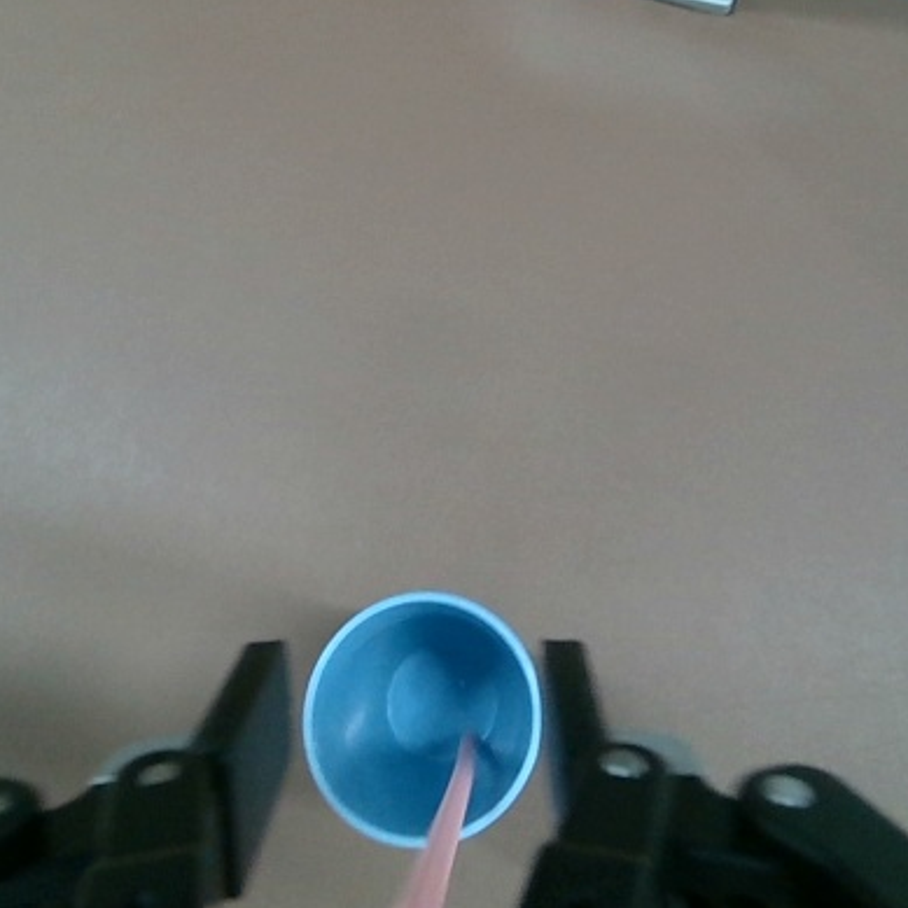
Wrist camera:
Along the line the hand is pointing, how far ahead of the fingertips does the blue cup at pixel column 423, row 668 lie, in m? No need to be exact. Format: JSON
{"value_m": 0.20}

